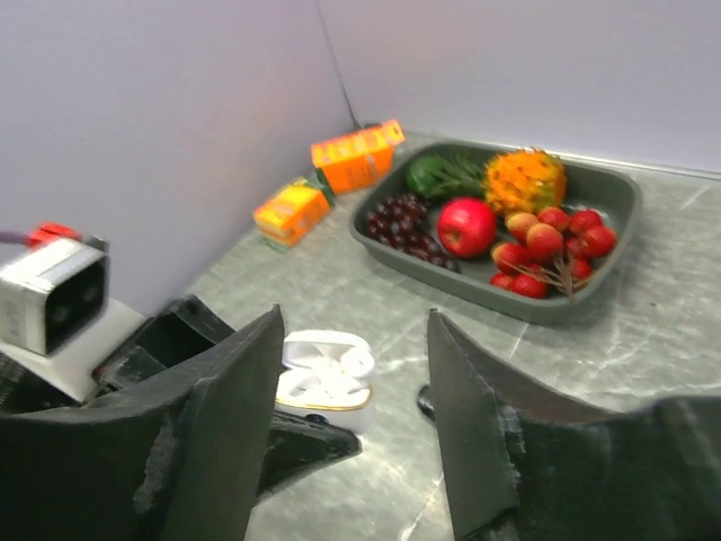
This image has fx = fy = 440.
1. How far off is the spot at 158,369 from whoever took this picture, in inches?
8.5 in.
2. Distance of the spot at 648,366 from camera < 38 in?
Yep.
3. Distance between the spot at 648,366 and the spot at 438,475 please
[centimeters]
24.6 cm.
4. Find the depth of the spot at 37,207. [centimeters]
56.6 cm.
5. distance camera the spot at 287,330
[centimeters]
61.8 cm.
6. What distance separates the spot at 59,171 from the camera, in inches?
22.6 in.
